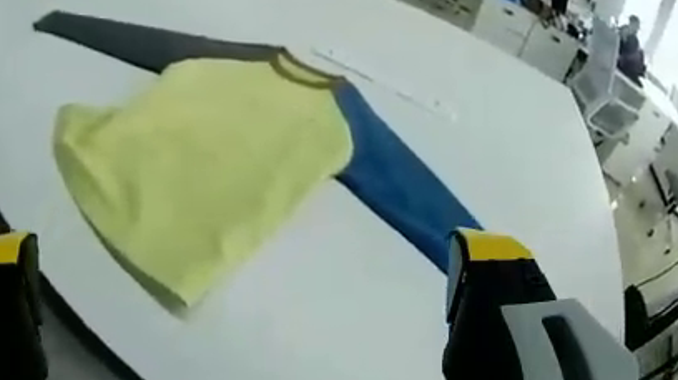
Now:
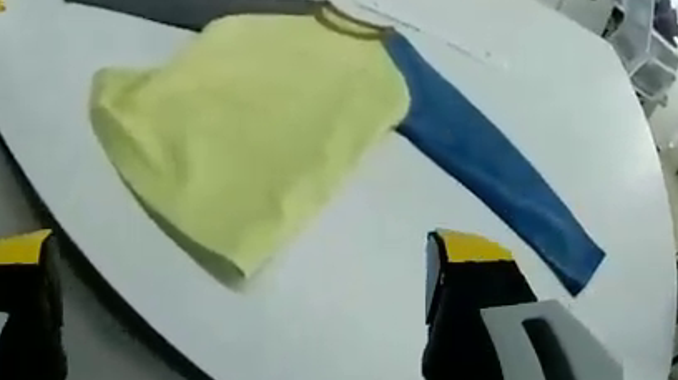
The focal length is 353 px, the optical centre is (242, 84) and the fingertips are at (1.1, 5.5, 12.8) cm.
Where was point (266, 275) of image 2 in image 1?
[206, 306]
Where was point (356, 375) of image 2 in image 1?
out of view
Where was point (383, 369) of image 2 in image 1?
out of view
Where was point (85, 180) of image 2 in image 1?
[48, 210]
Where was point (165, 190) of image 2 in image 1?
[119, 225]
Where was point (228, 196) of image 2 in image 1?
[175, 234]
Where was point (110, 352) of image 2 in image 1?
[71, 366]
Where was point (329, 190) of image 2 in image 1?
[263, 236]
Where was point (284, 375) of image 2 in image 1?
out of view
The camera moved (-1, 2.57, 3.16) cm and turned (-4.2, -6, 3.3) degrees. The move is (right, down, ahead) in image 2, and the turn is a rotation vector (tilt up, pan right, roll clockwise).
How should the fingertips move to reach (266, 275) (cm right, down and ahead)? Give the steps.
Match in image 1: (206, 306)
Lens distortion: too large to triangulate
Estimated depth ≈ 23.8 cm
Right of the camera ≈ 1.8 cm
Down from the camera ≈ 14.4 cm
Offset = (right, down, depth) - fingertips = (1.8, 14.4, 23.8) - (1.1, 5.5, 12.8) = (0.7, 8.9, 11.0) cm
Would the fingertips close on that exact spot? no
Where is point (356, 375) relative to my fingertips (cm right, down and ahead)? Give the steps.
Match in image 1: out of view, so can't triangulate
Estimated depth ≈ 17.0 cm
Right of the camera ≈ 7.8 cm
Down from the camera ≈ 20.0 cm
Offset = (right, down, depth) - fingertips = (7.8, 20.0, 17.0) - (1.1, 5.5, 12.8) = (6.7, 14.5, 4.2) cm
Would the fingertips close on that exact spot? no
